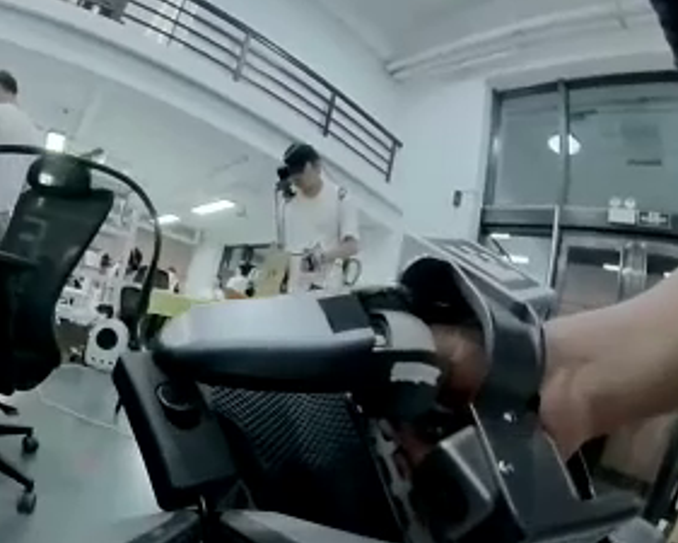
The estimated depth of the black office chair near [6, 278] from the camera is 61 cm.
The estimated depth of the spot at [109, 370] from the camera is 231 cm.
The estimated depth of the spot at [71, 462] from the camera is 97 cm.
The estimated depth of the spot at [380, 66] from the camera is 529 cm.
The estimated depth of the spot at [290, 126] from the camera is 367 cm.
The estimated depth of the spot at [78, 102] from the camera is 290 cm.
The spot at [244, 73] is at a depth of 368 cm.
